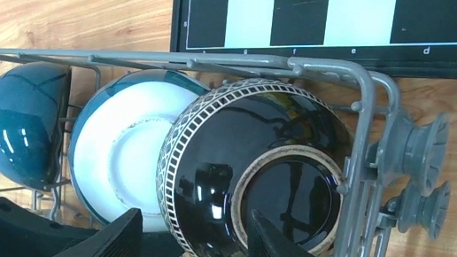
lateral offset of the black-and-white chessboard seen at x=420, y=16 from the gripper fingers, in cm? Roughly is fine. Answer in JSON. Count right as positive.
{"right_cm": 11}
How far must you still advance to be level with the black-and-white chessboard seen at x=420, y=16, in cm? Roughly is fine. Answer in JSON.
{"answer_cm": 9}
